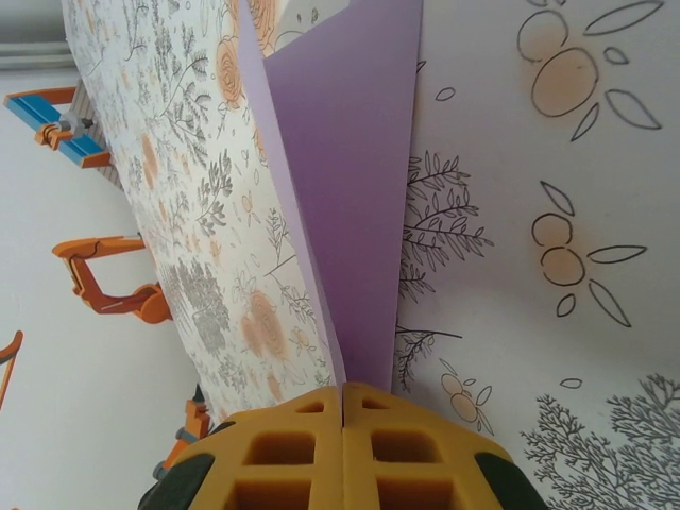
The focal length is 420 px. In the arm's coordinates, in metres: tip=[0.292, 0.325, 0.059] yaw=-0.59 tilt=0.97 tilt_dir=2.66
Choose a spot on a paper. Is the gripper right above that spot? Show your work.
Paper: pixel (343, 105)
Going straight down, the gripper lands at: (478, 328)
Error right in the image: about -0.045 m
Error up in the image: about 0.054 m
Image right, in the arm's axes = (cos(yaw), sin(yaw)) = (cos(-0.59), sin(-0.59)) = (0.831, -0.556)
Image up, in the arm's axes = (-sin(yaw), cos(yaw)) = (0.556, 0.831)
Move = error right * image right + error up * image up = -0.045 * (0.831, -0.556) + 0.054 * (0.556, 0.831) = (-0.007, 0.070) m
Goal = tip + move = (0.292, 0.325) + (-0.007, 0.070) = (0.285, 0.395) m
Length of the move = sqrt((-0.007)^2 + 0.070^2) = 0.070 m
Lined up (within 0.02 m)? 0.070 >= 0.02, so no
